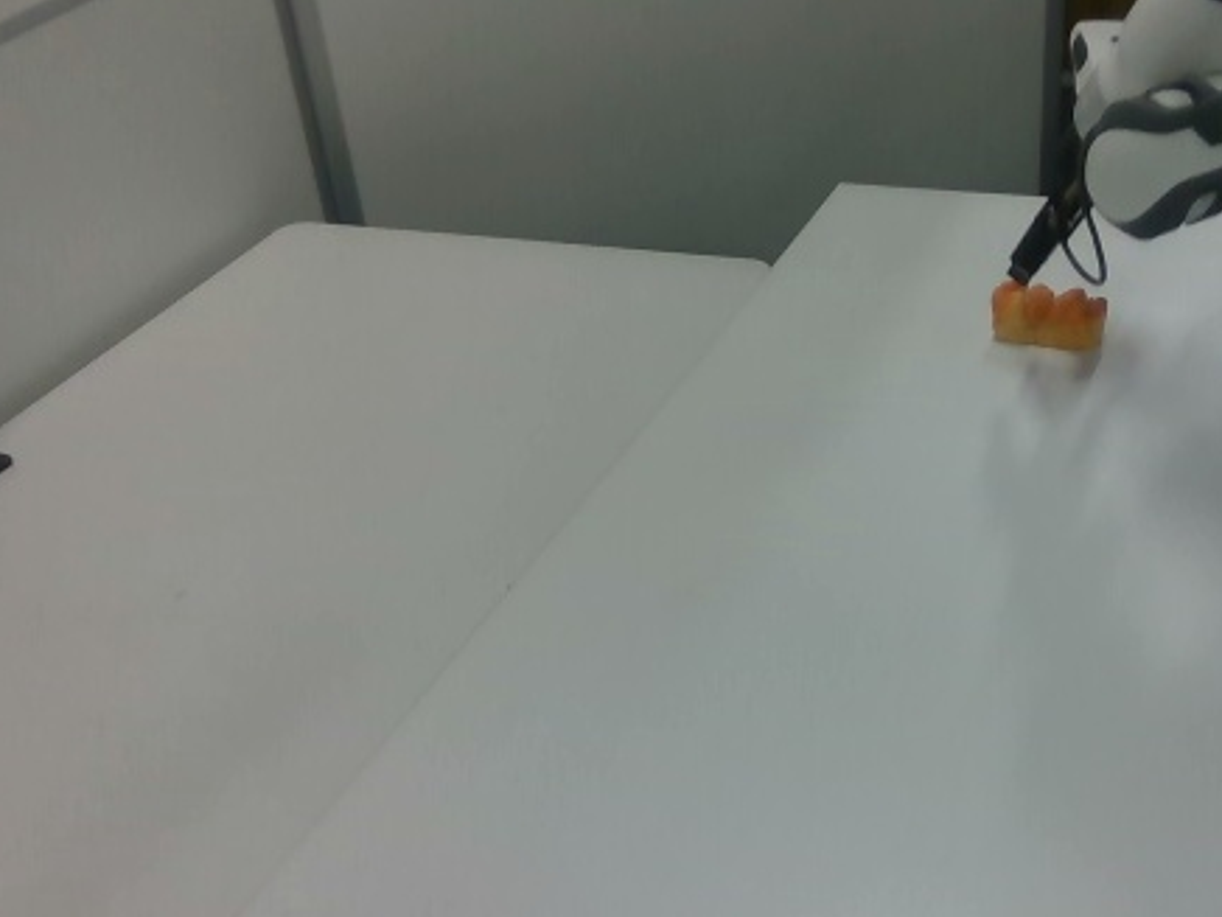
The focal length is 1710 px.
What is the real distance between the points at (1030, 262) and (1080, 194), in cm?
7.3
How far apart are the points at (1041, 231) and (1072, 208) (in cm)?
3.4
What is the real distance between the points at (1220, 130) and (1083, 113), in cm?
23.3
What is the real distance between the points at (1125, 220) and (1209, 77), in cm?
13.1
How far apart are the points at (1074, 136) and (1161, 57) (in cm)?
13.7
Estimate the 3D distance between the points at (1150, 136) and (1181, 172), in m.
0.04
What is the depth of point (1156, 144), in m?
1.20
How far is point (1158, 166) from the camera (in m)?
1.21
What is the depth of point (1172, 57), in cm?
126.7
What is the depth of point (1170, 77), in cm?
128.2
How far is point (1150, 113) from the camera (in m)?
1.22
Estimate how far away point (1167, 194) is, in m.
1.21
